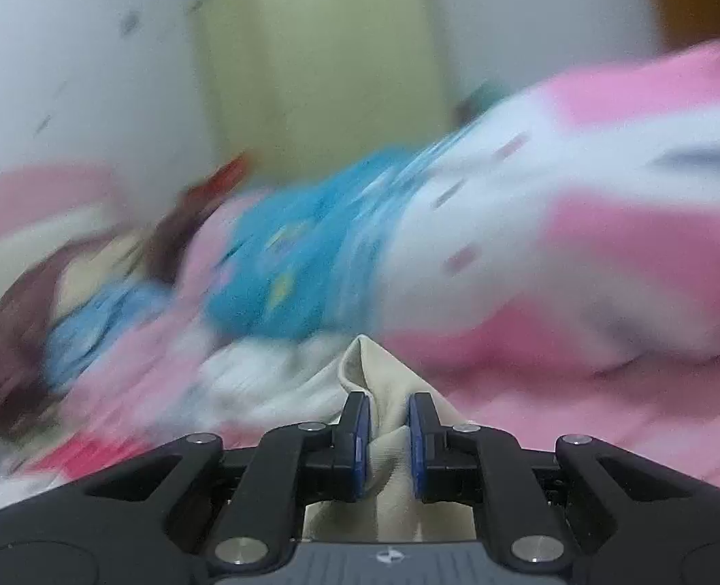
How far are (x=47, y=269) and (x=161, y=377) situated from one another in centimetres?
47.5

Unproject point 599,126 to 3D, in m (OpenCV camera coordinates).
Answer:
(0.246, -0.171, 0.466)

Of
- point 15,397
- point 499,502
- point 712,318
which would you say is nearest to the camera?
point 499,502

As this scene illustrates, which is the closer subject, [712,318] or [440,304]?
[712,318]

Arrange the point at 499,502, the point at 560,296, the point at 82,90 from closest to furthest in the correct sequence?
1. the point at 499,502
2. the point at 560,296
3. the point at 82,90

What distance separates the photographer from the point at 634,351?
0.479m

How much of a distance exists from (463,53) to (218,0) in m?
1.115

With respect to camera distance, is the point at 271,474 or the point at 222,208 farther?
the point at 222,208

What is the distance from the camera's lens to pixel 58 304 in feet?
3.405

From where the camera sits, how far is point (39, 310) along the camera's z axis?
987 millimetres

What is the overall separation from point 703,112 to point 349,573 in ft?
1.748

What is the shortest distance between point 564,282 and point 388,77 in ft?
5.376

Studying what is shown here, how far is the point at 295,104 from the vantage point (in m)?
1.951

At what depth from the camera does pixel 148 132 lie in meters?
1.771

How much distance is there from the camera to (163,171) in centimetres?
185.2

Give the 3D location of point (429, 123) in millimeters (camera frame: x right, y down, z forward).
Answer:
(270, -664, 1924)

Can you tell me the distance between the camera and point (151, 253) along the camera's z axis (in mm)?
1283

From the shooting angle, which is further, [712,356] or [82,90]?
[82,90]

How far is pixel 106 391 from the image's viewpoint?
89.4 centimetres

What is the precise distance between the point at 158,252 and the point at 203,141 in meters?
1.008

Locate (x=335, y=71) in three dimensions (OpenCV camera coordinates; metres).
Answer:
(-0.104, -0.874, 1.900)

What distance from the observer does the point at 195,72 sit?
204.2cm

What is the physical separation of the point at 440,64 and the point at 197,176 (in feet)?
3.615
